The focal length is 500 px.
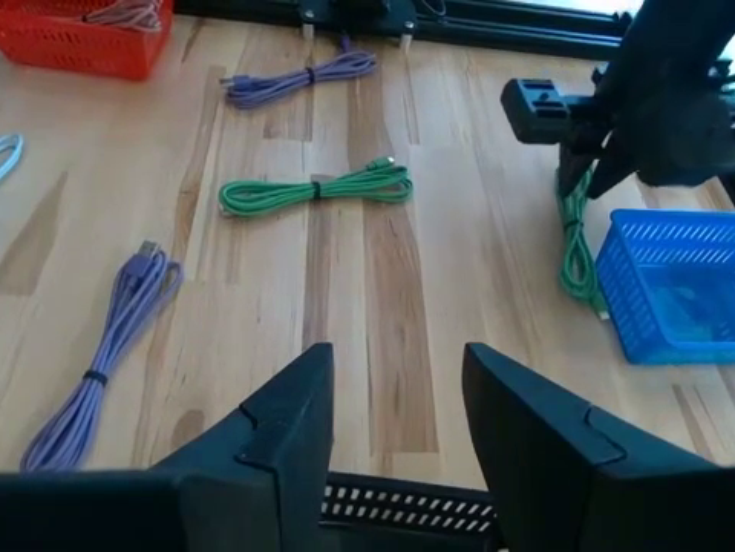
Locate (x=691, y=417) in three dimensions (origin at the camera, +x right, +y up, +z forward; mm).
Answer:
(230, -101, 353)

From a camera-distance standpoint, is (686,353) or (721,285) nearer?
(686,353)

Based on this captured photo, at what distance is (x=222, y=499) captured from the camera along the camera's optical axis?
1.60 inches

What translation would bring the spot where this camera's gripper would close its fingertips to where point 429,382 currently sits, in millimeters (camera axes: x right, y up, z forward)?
(34, -54, 229)

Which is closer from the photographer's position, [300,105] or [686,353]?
[686,353]

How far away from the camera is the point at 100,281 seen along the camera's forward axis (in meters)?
0.343

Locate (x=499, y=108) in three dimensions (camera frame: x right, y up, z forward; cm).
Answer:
(13.7, 17.4, 51.5)

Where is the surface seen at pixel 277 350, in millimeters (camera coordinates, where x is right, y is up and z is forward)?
(-61, -50, 335)

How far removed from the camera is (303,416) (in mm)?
71

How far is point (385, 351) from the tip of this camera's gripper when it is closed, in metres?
0.239

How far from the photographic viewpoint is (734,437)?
34.9 centimetres

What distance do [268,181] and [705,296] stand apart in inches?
14.55

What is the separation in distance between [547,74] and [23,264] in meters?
0.543

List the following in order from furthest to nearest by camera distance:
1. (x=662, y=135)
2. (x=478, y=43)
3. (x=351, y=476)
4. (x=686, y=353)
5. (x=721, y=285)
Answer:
(x=478, y=43) → (x=721, y=285) → (x=686, y=353) → (x=662, y=135) → (x=351, y=476)

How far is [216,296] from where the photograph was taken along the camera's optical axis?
1.147ft

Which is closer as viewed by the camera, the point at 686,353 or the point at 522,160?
the point at 686,353

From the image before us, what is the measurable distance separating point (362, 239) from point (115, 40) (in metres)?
0.278

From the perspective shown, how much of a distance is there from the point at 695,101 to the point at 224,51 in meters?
0.419

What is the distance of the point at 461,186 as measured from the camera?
44.6 centimetres

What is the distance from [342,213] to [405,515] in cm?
23.2

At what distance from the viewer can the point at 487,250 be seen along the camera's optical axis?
409 mm

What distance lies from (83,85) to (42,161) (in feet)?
0.327

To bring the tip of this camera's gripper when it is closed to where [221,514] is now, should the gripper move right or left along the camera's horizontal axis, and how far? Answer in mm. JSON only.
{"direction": "left", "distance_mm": 21}

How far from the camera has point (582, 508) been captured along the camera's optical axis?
0.201 ft

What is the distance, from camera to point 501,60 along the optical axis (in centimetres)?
56.2

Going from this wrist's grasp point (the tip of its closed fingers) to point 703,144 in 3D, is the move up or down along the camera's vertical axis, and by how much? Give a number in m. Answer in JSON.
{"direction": "up", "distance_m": 0.099}

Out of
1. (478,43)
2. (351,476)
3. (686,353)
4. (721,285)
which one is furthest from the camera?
(478,43)
